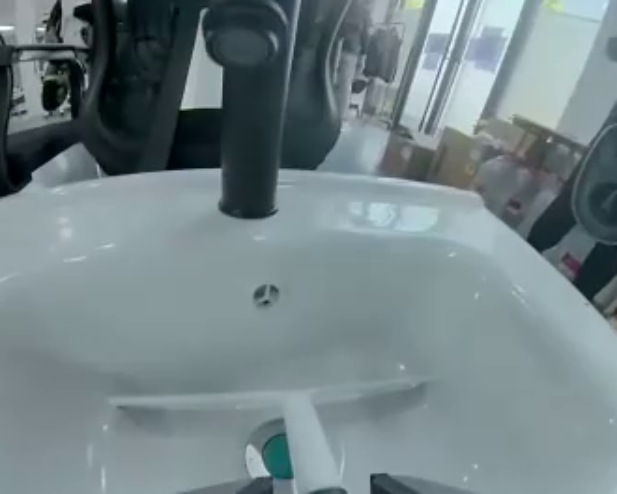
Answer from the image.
sensor-to-point [79, 457] distance:
13.7 centimeters.
point [488, 146] depth value:
171.1 centimeters.
point [522, 277] depth:
21.8 centimeters.
point [359, 214] depth (from camera):
24.3 centimeters.
point [128, 146] or point [258, 272] in front:
Point [258, 272].
line length point [120, 216] to point [258, 272]:
11.1 centimeters.
point [120, 216] distance from viewpoint:
19.2 centimeters.
